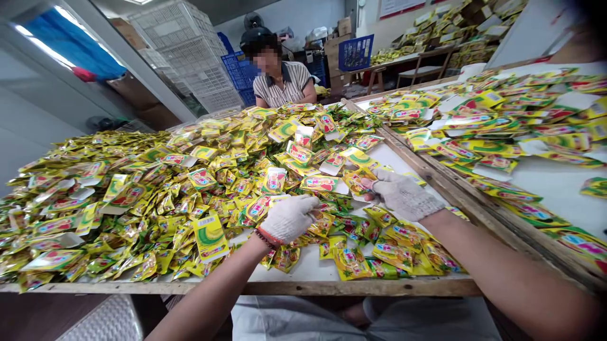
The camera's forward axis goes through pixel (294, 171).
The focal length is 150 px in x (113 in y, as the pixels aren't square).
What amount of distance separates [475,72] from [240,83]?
202.6 centimetres

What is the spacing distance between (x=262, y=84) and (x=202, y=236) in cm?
120.9

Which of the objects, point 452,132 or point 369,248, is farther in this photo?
point 452,132

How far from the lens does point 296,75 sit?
955 mm

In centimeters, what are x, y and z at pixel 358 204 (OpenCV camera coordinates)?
(16.2, 11.2, 37.7)

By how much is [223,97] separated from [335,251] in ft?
8.10

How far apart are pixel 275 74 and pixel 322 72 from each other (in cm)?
351.7

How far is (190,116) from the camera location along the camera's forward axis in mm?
2184

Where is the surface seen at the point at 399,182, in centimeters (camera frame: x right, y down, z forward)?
(17.7, 2.4, 25.1)

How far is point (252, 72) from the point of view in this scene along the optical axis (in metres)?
1.59

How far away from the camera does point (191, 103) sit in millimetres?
2583

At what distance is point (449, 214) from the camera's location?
0.691 ft

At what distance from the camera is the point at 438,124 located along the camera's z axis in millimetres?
458

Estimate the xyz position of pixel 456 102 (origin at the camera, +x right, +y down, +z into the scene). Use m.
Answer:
(0.523, -0.298, 0.479)

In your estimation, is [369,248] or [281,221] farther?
[369,248]

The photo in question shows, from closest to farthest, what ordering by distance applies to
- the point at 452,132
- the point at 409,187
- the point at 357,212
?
the point at 409,187
the point at 357,212
the point at 452,132

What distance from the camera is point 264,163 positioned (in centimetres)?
49.3

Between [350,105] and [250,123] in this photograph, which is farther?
[350,105]

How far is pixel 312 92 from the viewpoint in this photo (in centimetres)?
101.0

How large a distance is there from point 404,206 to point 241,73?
7.166 ft

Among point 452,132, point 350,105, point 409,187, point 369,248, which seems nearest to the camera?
point 409,187

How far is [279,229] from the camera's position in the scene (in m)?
0.24

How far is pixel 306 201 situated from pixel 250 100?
211.0cm
